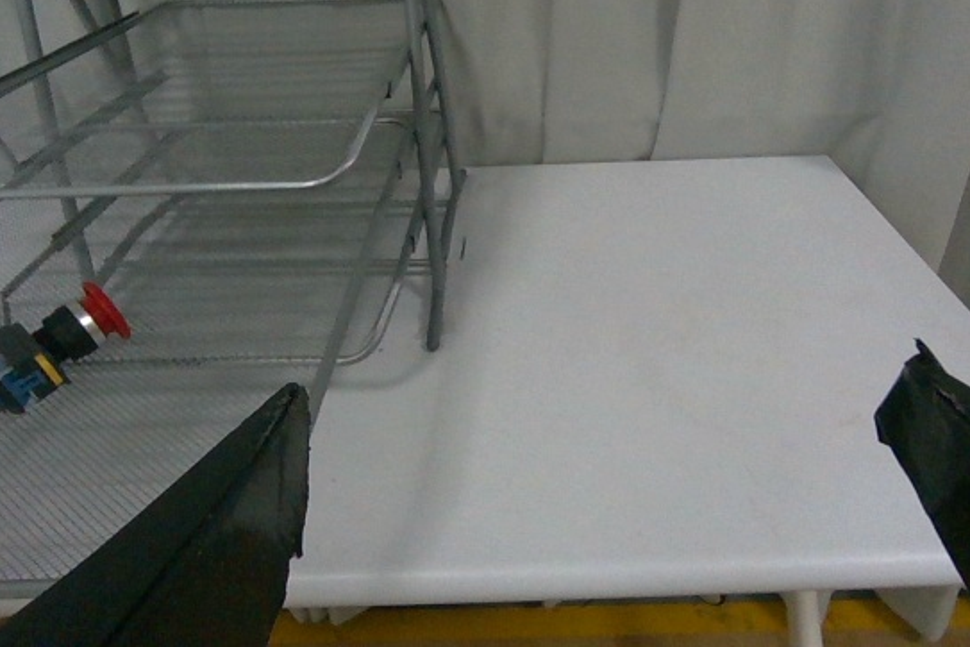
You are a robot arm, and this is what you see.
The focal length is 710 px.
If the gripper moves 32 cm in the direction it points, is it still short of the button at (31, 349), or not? no
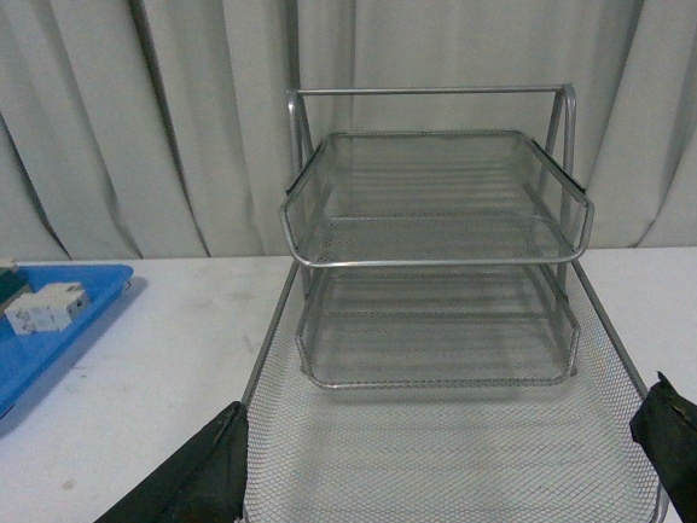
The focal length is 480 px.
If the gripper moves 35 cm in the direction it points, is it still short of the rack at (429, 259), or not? no
